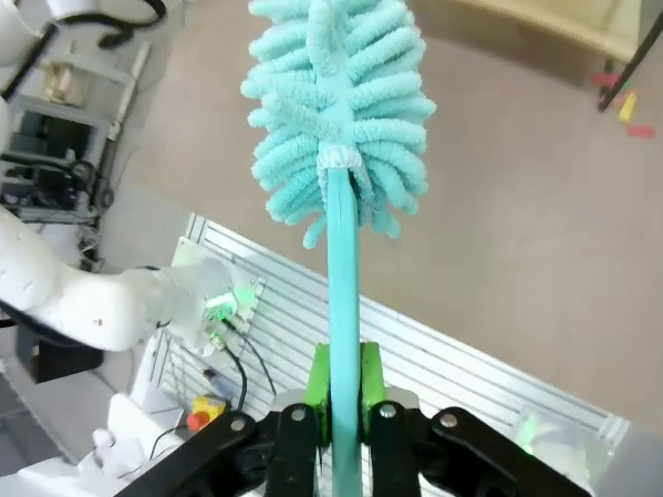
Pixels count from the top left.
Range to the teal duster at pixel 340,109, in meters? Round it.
about 0.12 meters

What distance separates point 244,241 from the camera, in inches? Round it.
about 33 inches

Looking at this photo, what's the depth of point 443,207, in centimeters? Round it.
about 56 centimeters

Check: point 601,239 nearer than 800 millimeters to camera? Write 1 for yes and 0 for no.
1

